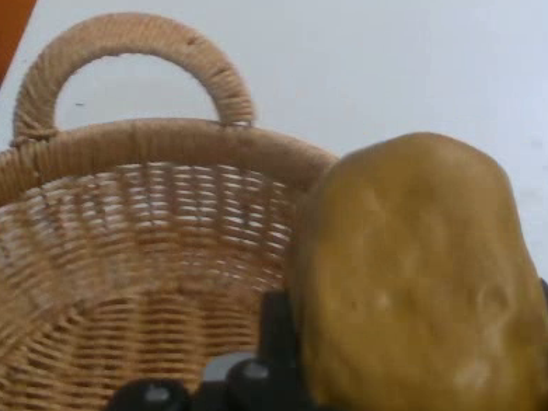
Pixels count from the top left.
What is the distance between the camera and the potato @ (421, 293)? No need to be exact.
145 mm
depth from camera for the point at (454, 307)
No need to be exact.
142 mm
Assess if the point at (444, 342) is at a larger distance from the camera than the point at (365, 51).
No
